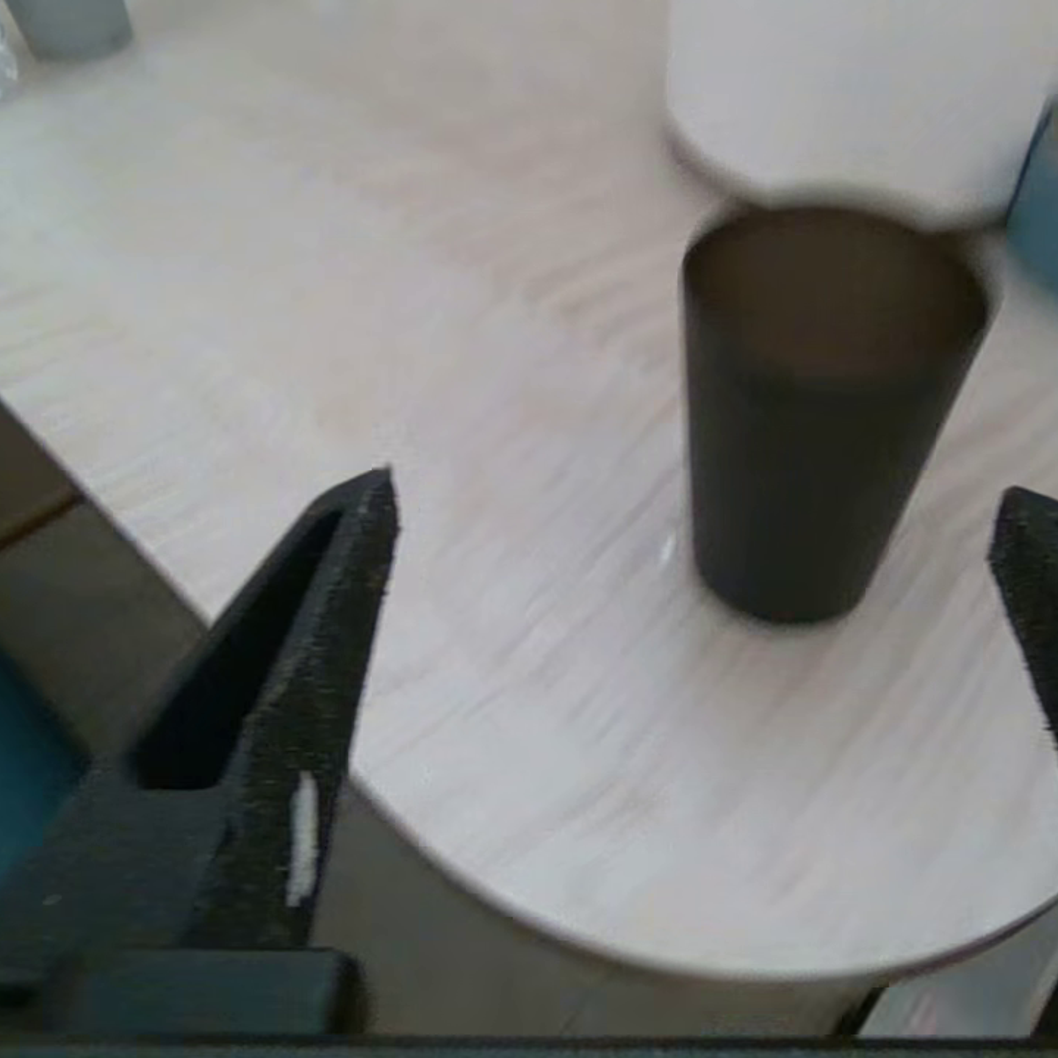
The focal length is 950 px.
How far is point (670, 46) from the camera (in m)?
0.46
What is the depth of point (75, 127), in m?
0.54
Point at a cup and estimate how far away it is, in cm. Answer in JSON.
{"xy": [819, 404], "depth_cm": 22.2}
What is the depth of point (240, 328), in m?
0.41
